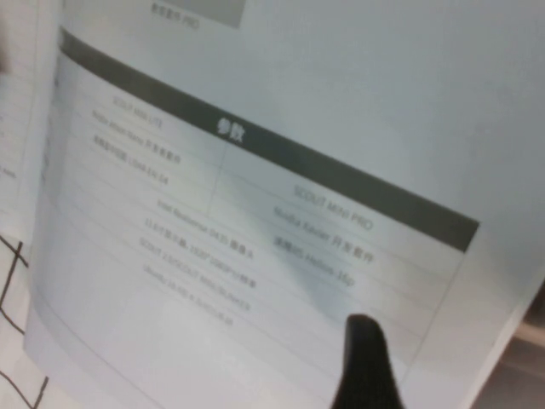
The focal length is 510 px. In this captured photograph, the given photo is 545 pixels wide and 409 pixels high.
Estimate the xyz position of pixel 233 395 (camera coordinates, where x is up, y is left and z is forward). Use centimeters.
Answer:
(-6.4, 1.3, 18.6)

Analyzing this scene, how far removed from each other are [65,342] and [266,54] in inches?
6.24

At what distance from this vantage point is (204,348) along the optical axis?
189 mm

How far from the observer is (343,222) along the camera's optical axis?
0.155 metres

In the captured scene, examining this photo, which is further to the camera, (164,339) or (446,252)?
(164,339)

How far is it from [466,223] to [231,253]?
0.076 meters

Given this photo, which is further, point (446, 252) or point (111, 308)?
point (111, 308)

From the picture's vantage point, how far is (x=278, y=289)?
0.169m

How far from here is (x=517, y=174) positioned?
0.430ft

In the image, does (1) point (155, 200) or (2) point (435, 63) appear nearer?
(2) point (435, 63)

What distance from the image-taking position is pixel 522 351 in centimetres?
15.1

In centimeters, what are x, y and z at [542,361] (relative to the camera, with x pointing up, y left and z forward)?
(-4.2, -7.8, 14.9)

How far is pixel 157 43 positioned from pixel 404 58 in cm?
8.5

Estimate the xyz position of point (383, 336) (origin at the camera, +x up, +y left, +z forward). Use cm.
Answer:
(-2.4, -2.2, 10.2)

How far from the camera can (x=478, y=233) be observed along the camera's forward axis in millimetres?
138

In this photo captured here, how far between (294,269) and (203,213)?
3.8cm

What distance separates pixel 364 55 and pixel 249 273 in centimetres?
7.8

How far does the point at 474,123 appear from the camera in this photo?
0.439ft

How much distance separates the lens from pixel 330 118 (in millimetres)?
152

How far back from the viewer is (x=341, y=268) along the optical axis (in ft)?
0.516

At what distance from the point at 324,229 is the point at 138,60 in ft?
0.293
